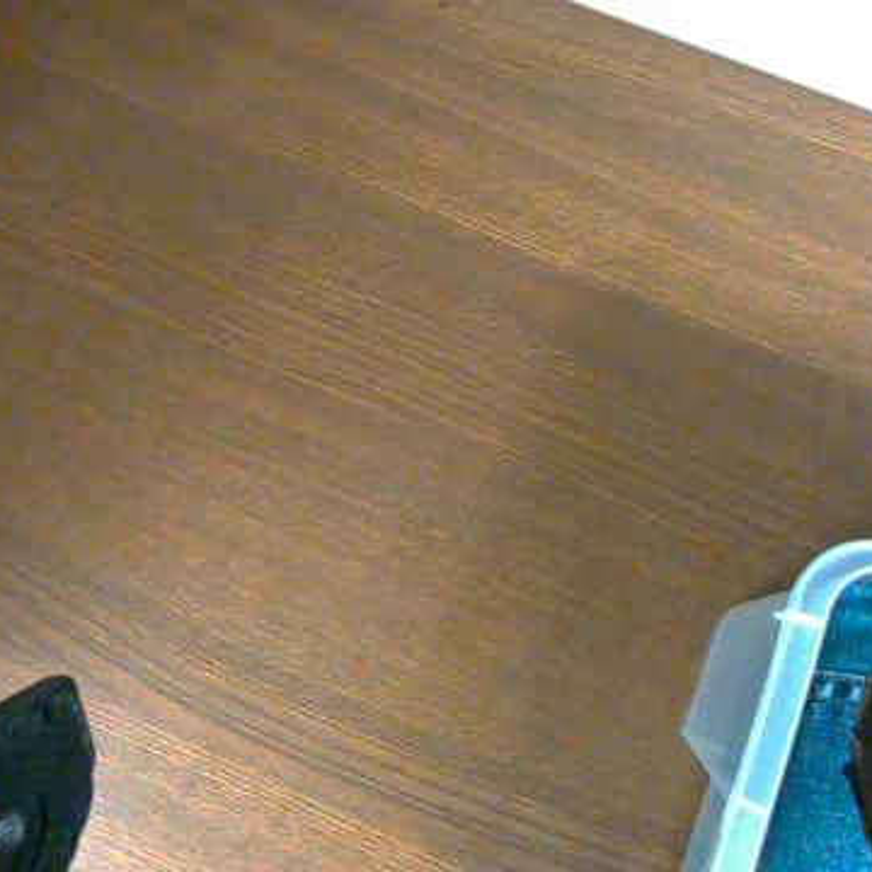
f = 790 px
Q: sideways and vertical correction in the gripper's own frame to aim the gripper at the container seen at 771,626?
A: right: 9.3 centimeters, then down: 9.0 centimeters
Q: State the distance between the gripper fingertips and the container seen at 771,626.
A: 18.1 centimeters
